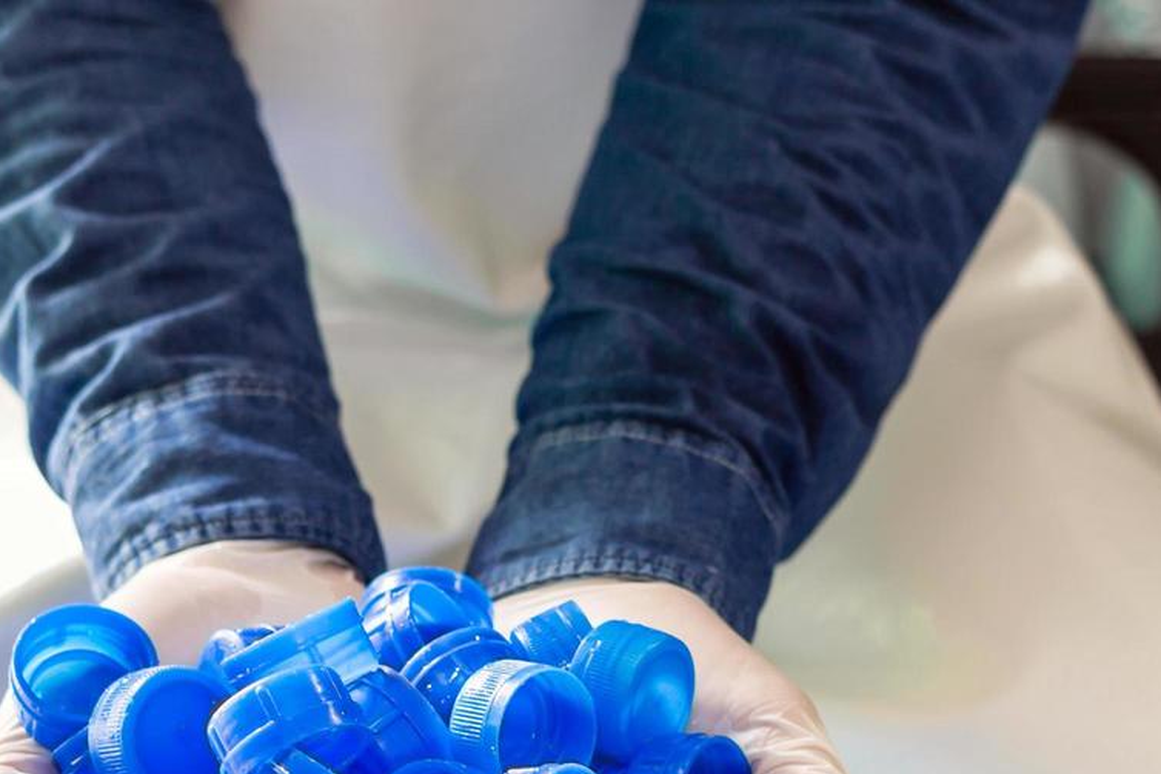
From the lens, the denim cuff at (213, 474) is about one hundred nine centimetres away.
